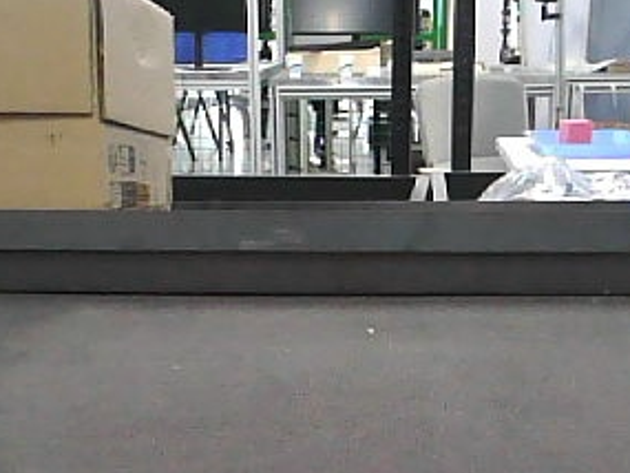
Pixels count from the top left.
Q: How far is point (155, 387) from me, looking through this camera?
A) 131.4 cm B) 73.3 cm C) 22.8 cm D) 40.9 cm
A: B
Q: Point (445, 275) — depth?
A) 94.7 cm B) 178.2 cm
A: A
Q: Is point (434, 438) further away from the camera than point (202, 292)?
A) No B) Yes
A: A
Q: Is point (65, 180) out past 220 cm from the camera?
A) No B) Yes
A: A
